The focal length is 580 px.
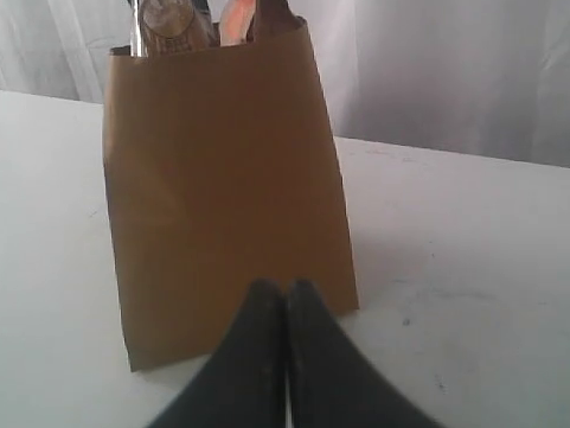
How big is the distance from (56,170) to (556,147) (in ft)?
2.273

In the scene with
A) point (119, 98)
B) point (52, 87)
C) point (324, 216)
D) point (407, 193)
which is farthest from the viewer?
point (52, 87)

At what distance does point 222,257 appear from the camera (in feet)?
1.529

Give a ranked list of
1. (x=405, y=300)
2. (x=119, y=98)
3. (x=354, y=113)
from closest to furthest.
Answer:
(x=119, y=98)
(x=405, y=300)
(x=354, y=113)

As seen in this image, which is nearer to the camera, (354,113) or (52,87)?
(354,113)

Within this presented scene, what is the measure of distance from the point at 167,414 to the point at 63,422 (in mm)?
463

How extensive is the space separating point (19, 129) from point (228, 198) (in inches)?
25.89

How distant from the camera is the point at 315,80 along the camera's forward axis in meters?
0.414

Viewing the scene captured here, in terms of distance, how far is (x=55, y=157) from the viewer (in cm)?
86.1

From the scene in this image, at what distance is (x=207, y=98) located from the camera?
389 millimetres

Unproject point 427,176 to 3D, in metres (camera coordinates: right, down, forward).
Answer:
(0.179, -0.048, 0.740)

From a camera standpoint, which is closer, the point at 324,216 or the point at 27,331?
the point at 324,216

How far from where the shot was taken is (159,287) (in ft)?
1.528

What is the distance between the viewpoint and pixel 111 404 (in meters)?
0.496

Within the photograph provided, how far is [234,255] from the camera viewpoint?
0.468m

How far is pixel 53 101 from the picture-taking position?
103.9 centimetres

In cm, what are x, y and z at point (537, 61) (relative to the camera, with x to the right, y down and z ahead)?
(31.6, -19.2, 73.3)

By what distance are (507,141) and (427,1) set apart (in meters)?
0.226

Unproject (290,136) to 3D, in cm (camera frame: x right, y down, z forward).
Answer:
(0.4, -5.6, 42.2)

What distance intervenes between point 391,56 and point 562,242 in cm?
33.6

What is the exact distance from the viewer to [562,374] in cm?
48.9

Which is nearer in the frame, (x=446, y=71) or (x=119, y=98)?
(x=119, y=98)

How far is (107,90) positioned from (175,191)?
89 mm
